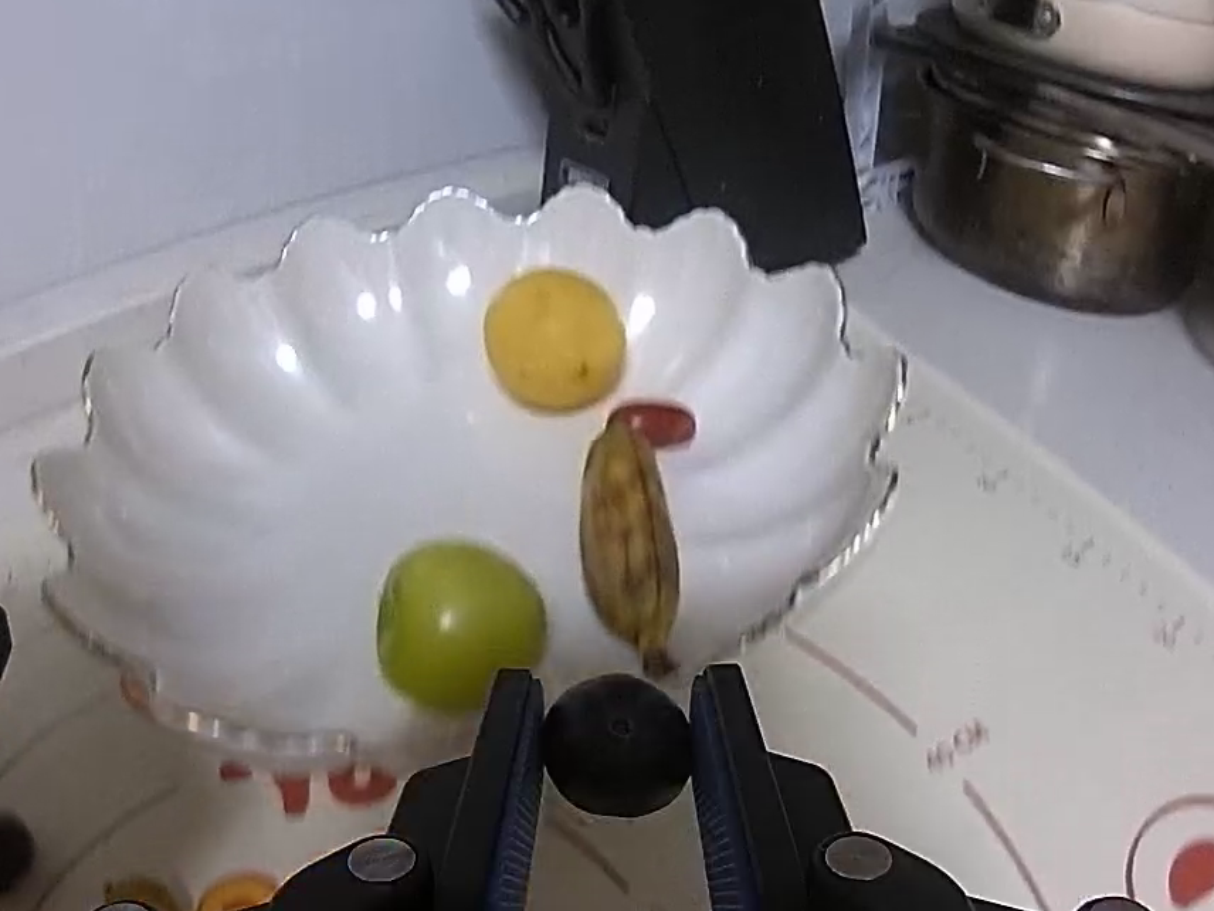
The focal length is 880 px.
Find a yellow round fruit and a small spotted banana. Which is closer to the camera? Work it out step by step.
Yellow round fruit: pixel (555, 341), depth ≈ 32.7 cm
Small spotted banana: pixel (631, 545), depth ≈ 26.2 cm
Compare the depths: 26.2 < 32.7
Answer: small spotted banana
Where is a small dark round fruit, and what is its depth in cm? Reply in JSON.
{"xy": [616, 748], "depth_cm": 11.1}
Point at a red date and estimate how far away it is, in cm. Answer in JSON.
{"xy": [654, 422], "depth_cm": 32.8}
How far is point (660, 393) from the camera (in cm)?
35.6
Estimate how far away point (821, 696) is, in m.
0.259
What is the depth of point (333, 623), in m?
0.276
